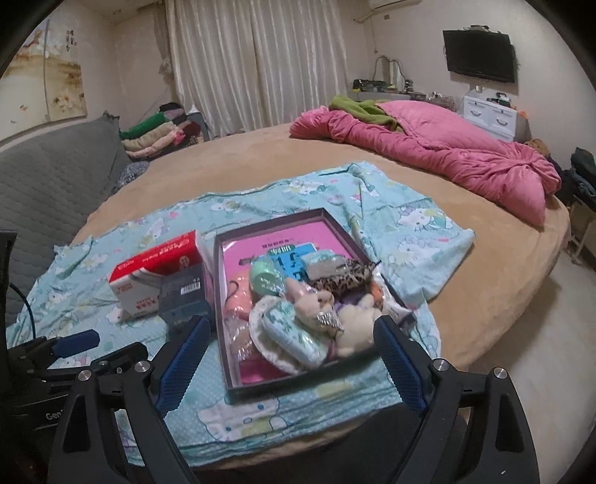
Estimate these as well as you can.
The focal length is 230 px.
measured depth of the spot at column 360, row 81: 245.3 cm
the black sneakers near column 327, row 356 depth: can't see any black sneakers
